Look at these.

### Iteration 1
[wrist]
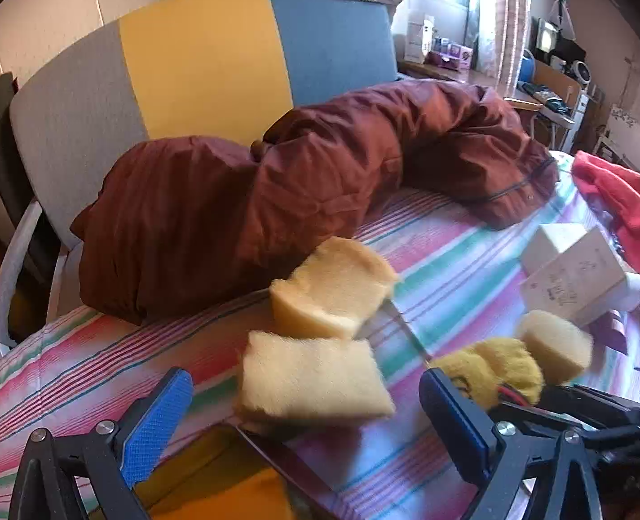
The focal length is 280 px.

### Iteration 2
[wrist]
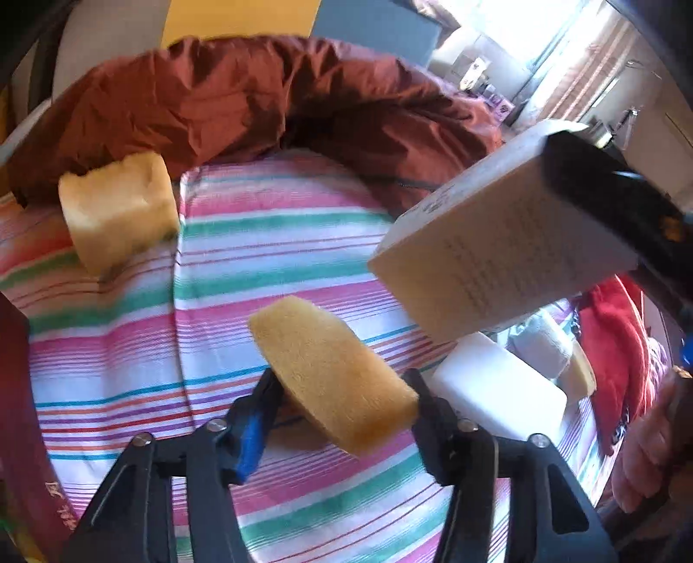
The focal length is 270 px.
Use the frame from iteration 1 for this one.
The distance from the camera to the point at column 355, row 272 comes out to 0.175 metres.
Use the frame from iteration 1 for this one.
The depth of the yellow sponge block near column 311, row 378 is 0.119 metres.
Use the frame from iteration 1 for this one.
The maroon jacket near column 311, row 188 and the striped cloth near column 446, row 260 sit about 0.149 metres from each other.
